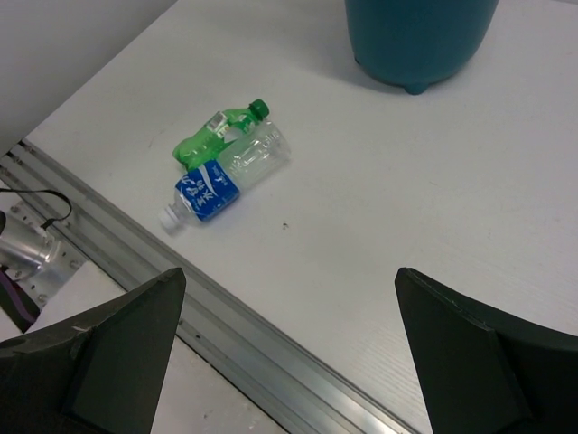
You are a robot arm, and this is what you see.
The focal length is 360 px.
1. From the wrist camera's view, if the gripper slides left, is it moving away from or toward the bottle @ (229, 124)?
Toward.
2. If I tell the robot to shift its gripper leftward in the camera frame, will that help it reach the bottle @ (229, 124)?
Yes.
